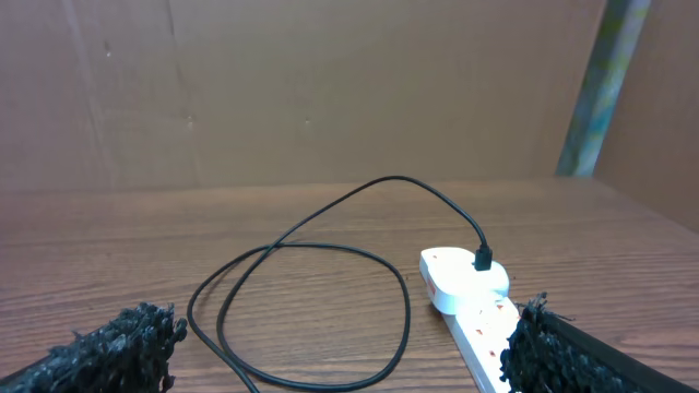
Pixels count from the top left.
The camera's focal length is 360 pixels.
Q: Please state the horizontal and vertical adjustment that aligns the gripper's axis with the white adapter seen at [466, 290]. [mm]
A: Right 103 mm, down 132 mm
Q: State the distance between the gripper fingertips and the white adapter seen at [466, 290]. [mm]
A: Roughly 241 mm
